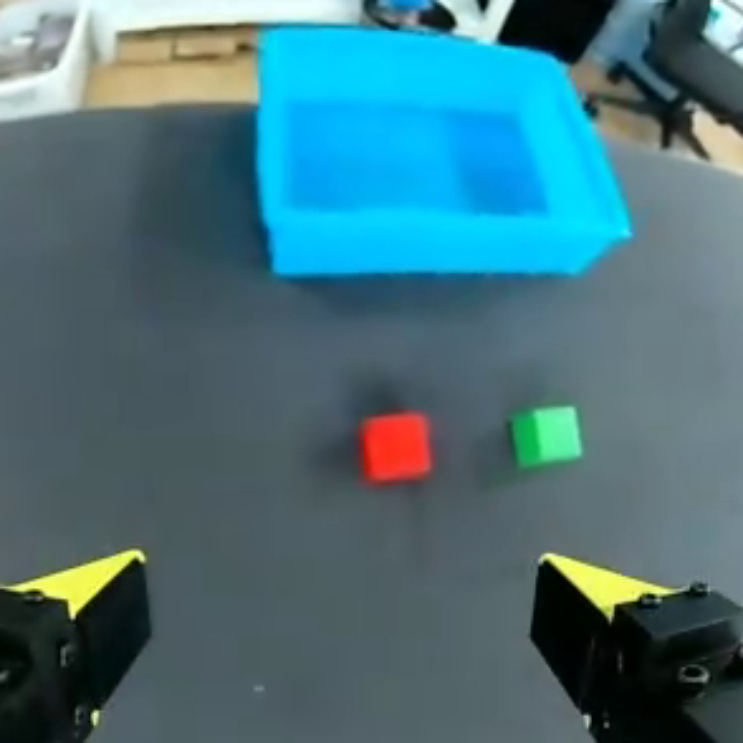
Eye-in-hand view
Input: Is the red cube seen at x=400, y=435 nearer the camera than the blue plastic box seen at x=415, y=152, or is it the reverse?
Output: the red cube
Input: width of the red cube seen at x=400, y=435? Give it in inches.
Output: 1.4 in
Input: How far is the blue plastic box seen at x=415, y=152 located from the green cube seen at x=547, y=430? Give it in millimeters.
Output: 222 mm
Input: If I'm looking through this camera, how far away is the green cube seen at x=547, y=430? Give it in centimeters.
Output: 29.3 cm
